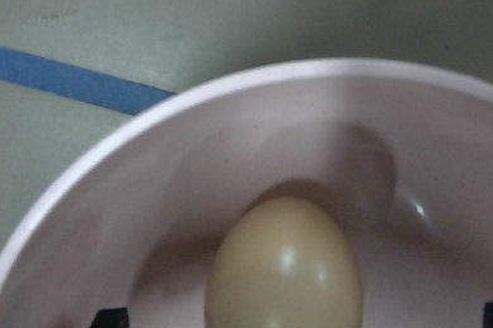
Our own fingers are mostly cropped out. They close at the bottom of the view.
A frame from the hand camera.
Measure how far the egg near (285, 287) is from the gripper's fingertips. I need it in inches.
0.7 inches
